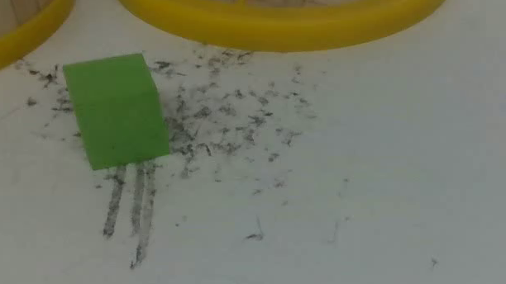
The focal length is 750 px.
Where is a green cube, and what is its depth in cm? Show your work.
Position in the image: (114, 97)
Opposite edges: (104, 58), (131, 163)
Size in pixels = √((131 − 104)² + (163 − 58)²) = 108 px
Real size ≈ 4.6 cm
Distance = focal length × real size / size in pixels = 750 × 4.6 / 108 = 31.9 cm
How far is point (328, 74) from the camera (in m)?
0.39
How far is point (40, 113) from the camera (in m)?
0.36
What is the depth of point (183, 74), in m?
0.39
